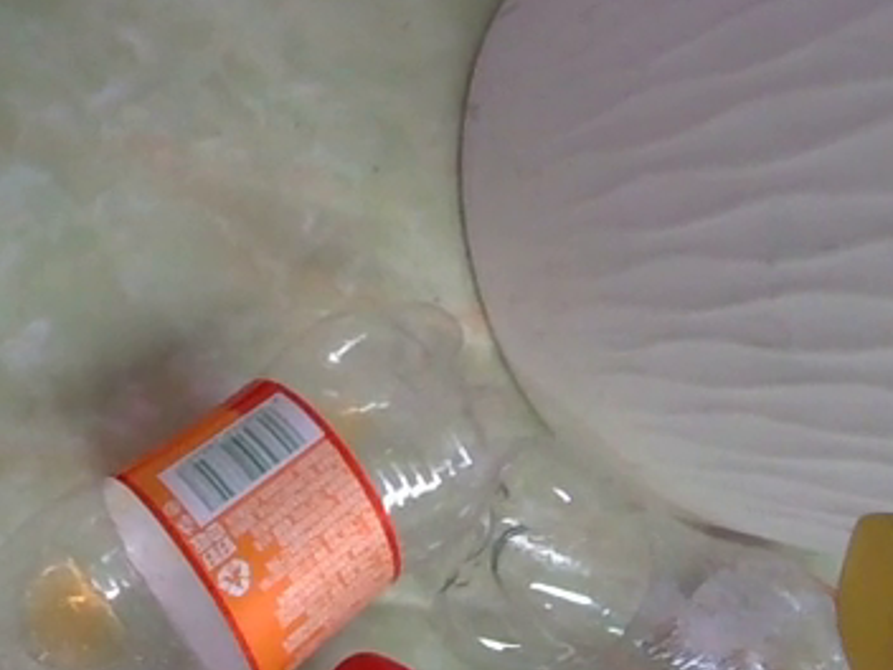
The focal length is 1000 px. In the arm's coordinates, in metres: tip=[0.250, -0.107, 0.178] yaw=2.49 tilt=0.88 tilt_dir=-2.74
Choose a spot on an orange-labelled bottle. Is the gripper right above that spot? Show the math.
Orange-labelled bottle: at (257, 534)
Where the gripper would land: (5, 446)
Gap right in the picture ≈ 0.039 m
Gap up in the picture ≈ -0.015 m
Picture right, in the arm's axes = (cos(yaw), sin(yaw)) = (cos(2.49), sin(2.49)) = (-0.795, 0.606)
Picture up, in the arm's axes = (-sin(yaw), cos(yaw)) = (-0.606, -0.795)
Move = gap right * picture right + gap up * picture up = 0.039 * (-0.795, 0.606) + (-0.015) * (-0.606, -0.795) = (-0.022, 0.036) m
Target = tip + move = (0.250, -0.107) + (-0.022, 0.036) = (0.228, -0.071) m
Distance to move = sqrt((-0.022)^2 + 0.036^2) = 0.042 m
Lined up (within 0.02 m)? 0.042 >= 0.02, so no
